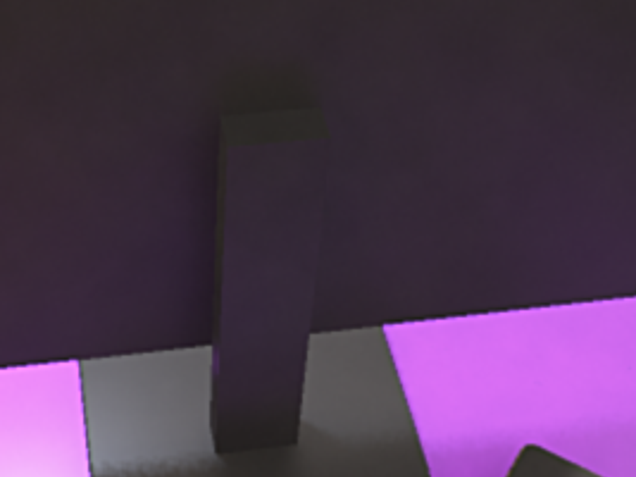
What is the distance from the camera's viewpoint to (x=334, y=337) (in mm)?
940

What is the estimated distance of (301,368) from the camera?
817mm

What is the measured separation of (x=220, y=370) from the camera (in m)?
0.801

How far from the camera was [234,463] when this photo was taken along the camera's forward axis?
859mm

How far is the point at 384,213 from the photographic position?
2.531 feet

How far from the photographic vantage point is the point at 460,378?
93.7 cm

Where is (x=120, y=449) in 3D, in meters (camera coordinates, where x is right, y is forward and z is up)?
(-0.130, 0.860, -0.138)

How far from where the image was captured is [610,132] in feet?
2.504

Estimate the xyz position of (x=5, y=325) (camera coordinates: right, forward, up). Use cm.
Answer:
(-18.5, 77.0, -5.2)

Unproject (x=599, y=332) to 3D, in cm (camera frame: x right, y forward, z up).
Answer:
(20.6, 97.7, -6.8)

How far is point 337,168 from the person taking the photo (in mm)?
736

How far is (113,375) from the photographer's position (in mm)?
901
